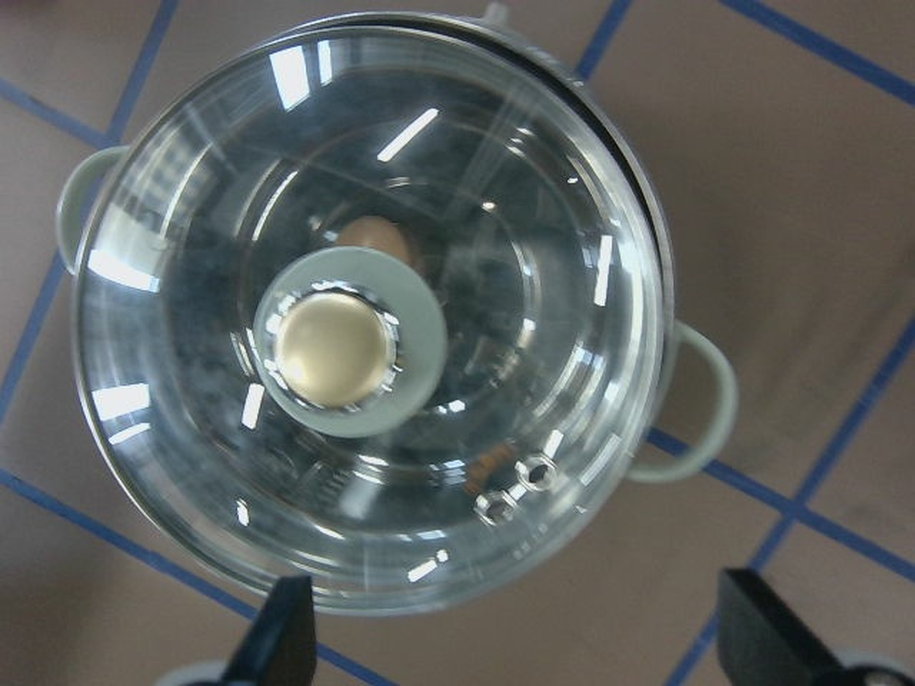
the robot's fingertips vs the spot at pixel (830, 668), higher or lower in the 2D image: Higher
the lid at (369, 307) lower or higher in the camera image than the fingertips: Higher
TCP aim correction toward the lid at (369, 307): Left by 43 mm, up by 65 mm
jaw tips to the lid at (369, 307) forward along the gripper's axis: 67 mm
